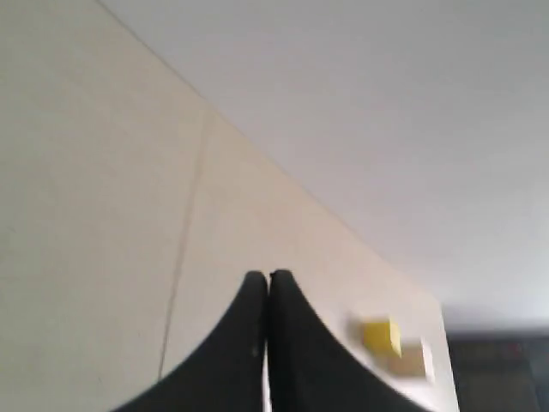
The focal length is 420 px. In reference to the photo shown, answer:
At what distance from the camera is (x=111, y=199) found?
0.44 m

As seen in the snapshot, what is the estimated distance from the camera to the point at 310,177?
0.78 metres

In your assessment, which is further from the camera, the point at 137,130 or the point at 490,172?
the point at 490,172

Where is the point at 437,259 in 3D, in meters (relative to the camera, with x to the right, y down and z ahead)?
(0.425, 0.185, 1.102)

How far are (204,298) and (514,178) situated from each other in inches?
23.24

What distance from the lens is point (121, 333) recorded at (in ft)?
1.33

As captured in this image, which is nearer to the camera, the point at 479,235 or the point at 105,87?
the point at 105,87

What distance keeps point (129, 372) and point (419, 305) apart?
108.8 cm

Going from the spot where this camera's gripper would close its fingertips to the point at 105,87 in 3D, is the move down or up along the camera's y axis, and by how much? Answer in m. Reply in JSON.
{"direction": "up", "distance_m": 0.143}

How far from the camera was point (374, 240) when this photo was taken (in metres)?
1.01

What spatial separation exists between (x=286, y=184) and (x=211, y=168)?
21.1 cm

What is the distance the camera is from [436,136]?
2.178ft

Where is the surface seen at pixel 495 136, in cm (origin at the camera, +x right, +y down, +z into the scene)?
(34.6, -8.0, 66.4)

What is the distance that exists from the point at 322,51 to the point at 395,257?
72.2cm

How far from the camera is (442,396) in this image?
1236 millimetres

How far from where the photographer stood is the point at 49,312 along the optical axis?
0.35 m

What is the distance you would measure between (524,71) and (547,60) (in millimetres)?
28

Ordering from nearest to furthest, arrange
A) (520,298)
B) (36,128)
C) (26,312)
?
(26,312), (36,128), (520,298)

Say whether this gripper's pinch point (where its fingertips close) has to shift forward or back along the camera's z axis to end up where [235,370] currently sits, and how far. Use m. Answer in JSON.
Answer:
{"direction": "back", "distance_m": 0.050}

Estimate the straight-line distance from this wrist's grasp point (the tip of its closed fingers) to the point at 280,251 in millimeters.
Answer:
575

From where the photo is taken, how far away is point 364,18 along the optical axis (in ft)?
1.57

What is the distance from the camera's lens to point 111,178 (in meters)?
0.44

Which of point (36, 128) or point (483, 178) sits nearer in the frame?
point (36, 128)

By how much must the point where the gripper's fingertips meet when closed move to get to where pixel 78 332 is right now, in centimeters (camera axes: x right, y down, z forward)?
(-16.8, 9.3, 24.9)

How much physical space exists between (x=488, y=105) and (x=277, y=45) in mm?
319

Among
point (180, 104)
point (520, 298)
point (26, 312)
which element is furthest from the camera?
point (520, 298)

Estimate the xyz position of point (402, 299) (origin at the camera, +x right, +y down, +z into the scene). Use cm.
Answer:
(35.7, 30.5, 116.8)
